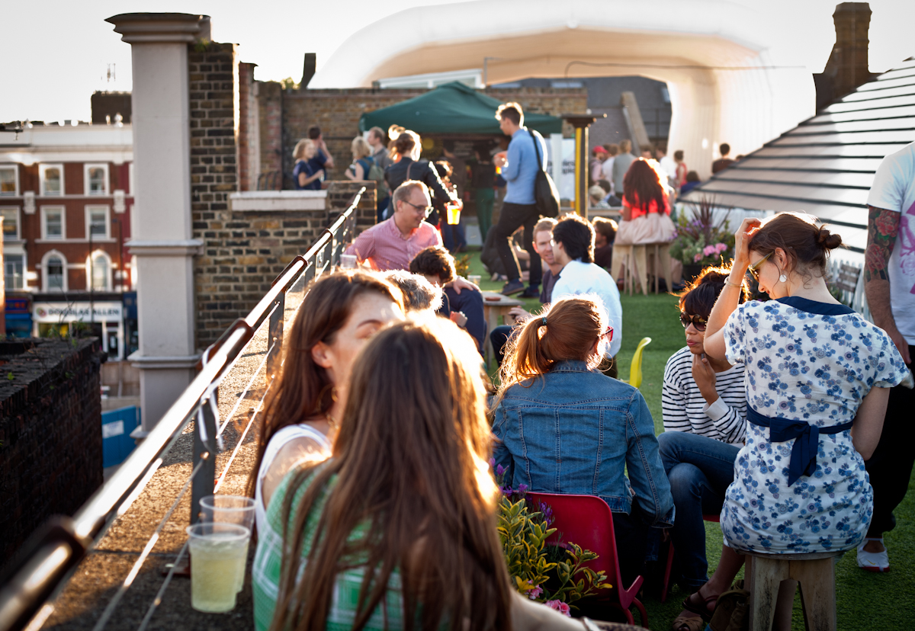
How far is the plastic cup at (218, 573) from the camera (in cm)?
190.4
